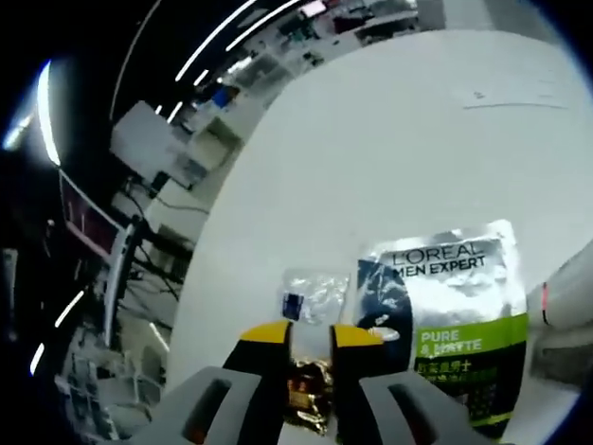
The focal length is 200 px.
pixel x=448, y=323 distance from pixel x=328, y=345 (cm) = 8
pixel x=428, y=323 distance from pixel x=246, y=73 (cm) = 174
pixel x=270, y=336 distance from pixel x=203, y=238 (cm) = 31
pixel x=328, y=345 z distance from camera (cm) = 12
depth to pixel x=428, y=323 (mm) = 88
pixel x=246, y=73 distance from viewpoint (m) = 1.22
